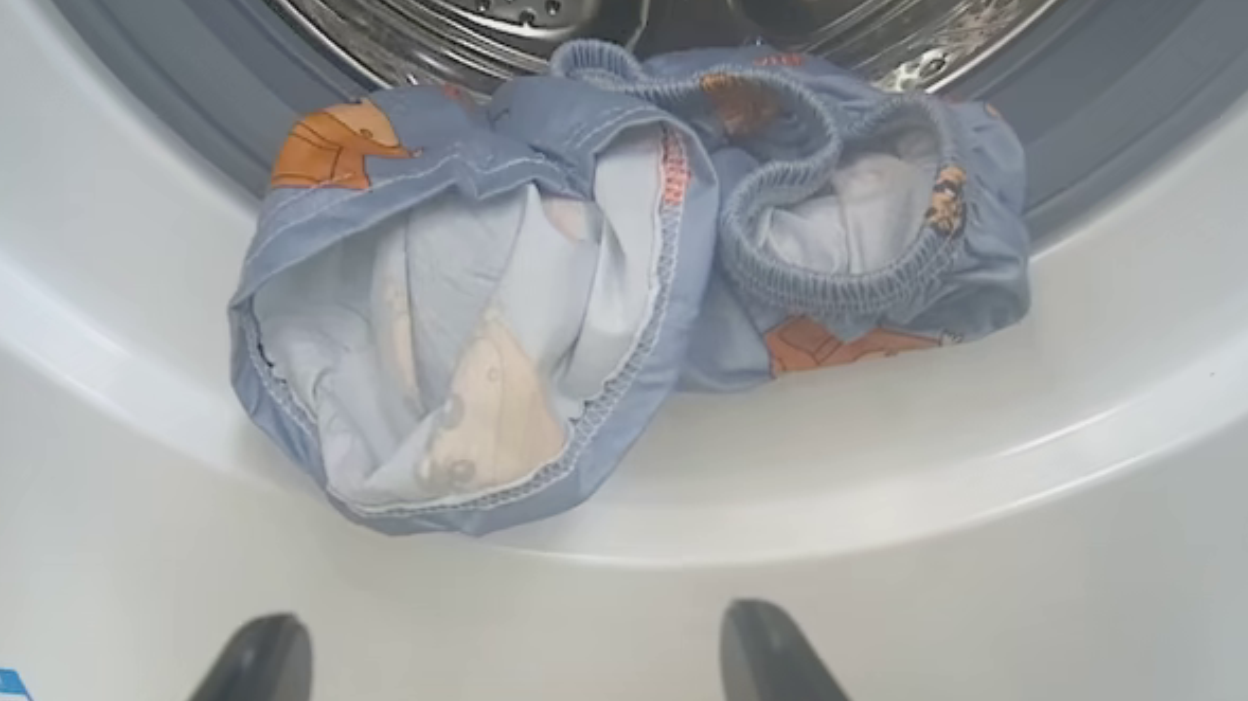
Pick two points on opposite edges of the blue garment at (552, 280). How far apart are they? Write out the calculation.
Real size ≈ 20.4 cm
Opposite edges: (234, 363), (1021, 159)
Apparent size = sqrt((1021 - 234)^2 + (363 - 159)^2) = 813 px
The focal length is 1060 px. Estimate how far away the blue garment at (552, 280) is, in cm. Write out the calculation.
Distance = focal length * real size / apparent size = 1060 * 20.4 / 813 = 26.6 cm
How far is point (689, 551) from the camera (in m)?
0.337
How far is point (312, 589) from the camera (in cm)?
35.5
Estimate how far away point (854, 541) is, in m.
0.329
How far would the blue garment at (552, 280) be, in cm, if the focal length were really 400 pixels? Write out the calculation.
Distance = focal length * real size / apparent size = 400 * 20.4 / 813 = 10.0 cm
